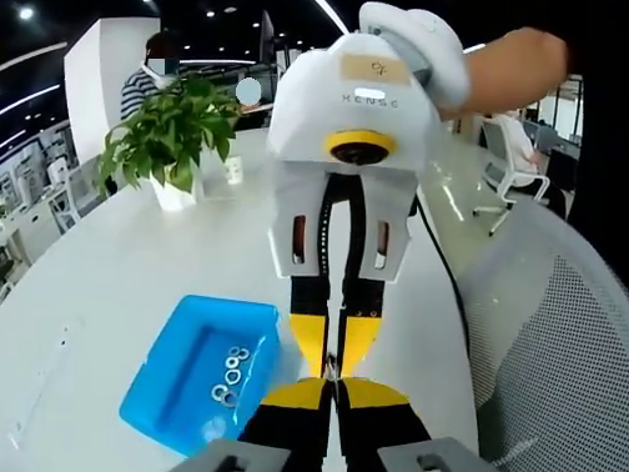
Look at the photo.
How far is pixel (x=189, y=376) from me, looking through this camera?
It's about 24 centimeters away.

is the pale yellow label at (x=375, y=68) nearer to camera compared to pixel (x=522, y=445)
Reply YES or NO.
YES

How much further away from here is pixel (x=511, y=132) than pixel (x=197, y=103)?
Roughly 80 centimeters farther from the camera.

